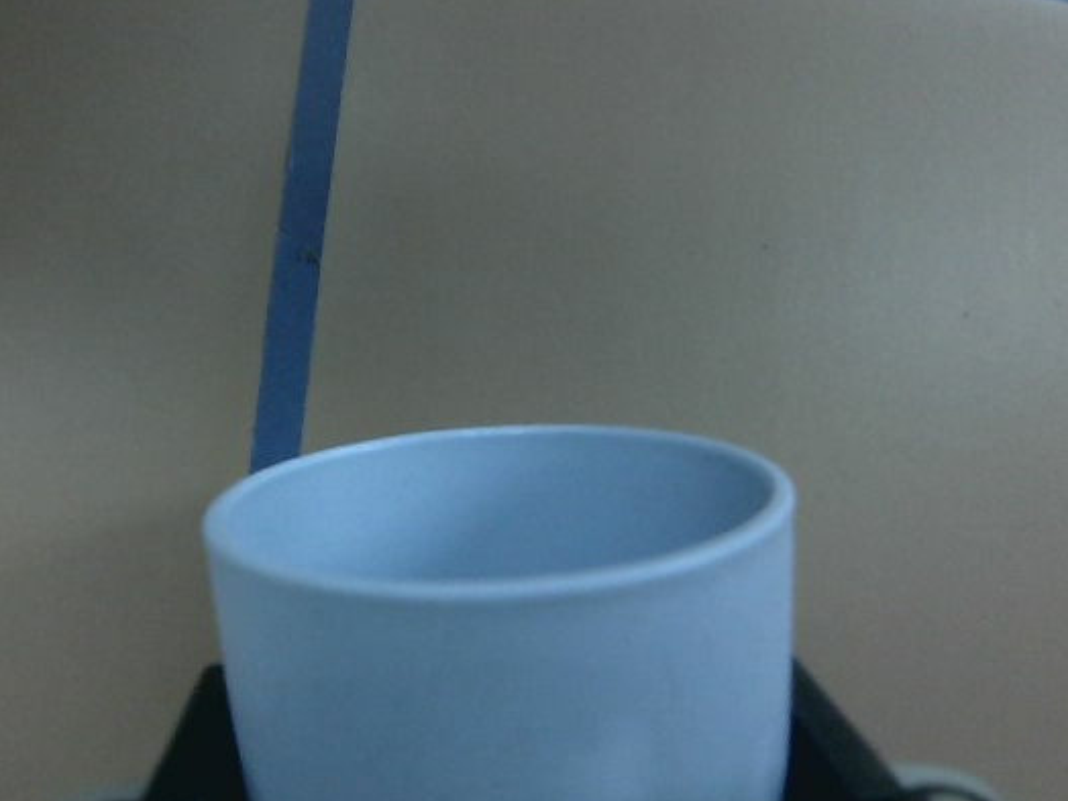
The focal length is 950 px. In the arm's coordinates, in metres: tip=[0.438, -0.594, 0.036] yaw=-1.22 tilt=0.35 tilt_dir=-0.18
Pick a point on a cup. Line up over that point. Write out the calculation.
Cup: at (496, 632)
Where the gripper would land: (496, 696)
Gap right in the image ≈ -0.013 m
Gap up in the image ≈ 0.015 m
Image right, in the arm's axes = (cos(yaw), sin(yaw)) = (cos(-1.22), sin(-1.22)) = (0.344, -0.939)
Image up, in the arm's axes = (-sin(yaw), cos(yaw)) = (0.939, 0.344)
Move = gap right · image right + gap up · image up = -0.013 · (0.344, -0.939) + 0.015 · (0.939, 0.344) = (0.010, 0.017) m
New position = tip + move = (0.438, -0.594) + (0.010, 0.017) = (0.448, -0.577) m
Distance to move = √(0.010² + 0.017²) = 0.01972 m
Lined up to begin with (within 0.02 m)? 0.01972 < 0.02, so yes
